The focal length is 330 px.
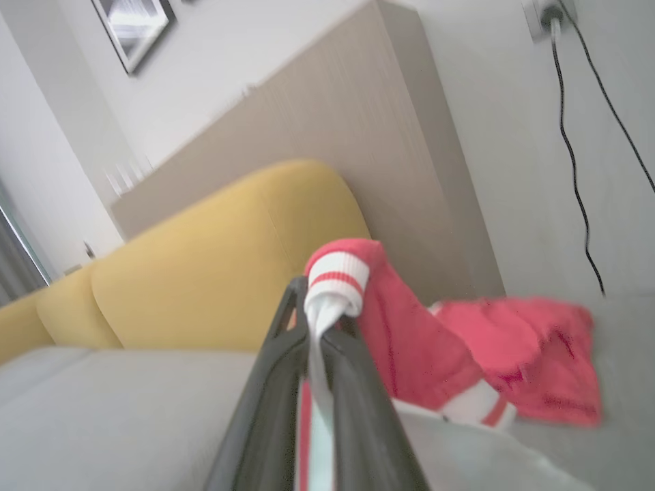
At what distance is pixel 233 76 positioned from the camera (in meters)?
1.26

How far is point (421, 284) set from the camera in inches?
33.03

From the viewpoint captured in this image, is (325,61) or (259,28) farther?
(259,28)

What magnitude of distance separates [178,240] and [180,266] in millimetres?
66

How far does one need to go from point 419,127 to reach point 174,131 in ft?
4.10

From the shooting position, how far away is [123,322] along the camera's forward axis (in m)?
1.20

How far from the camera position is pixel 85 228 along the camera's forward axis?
1.84 metres

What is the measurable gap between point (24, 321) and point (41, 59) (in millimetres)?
1563

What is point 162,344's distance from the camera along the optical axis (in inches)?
41.55

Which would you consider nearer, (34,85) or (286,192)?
(286,192)

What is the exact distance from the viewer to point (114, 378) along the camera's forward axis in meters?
0.80

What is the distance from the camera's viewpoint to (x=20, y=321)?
1.96m

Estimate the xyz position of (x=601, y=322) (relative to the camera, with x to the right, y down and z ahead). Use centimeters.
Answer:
(29.5, 8.3, 35.9)

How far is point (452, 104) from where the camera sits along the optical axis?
912mm

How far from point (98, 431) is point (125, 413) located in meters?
0.05

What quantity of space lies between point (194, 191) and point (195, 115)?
17.57 inches

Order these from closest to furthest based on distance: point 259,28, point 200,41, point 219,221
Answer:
point 219,221 < point 259,28 < point 200,41

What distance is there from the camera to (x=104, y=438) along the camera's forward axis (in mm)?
525

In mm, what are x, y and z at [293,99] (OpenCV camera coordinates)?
(-87, -367, 846)

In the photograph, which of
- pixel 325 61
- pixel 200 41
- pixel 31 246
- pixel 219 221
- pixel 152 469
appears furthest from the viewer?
pixel 31 246

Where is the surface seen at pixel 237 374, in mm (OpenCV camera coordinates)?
(-169, 245, 611)

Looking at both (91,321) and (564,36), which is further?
(91,321)

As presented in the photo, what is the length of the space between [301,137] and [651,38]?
76.5 centimetres
